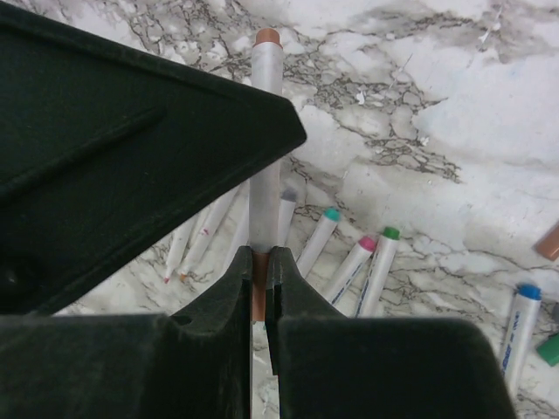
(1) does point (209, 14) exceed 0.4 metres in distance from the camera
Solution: No.
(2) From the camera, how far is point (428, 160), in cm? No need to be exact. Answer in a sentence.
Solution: Point (428, 160) appears at a camera distance of 24 centimetres.
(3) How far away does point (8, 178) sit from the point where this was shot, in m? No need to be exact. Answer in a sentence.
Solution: From where the picture was taken, point (8, 178) is about 0.07 metres away.
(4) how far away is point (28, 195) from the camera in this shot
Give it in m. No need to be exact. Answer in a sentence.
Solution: In this image, the depth of point (28, 195) is roughly 0.07 metres.
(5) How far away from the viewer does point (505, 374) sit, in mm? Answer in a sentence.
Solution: From the lens, point (505, 374) is about 223 millimetres away.
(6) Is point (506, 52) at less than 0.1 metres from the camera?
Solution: No.
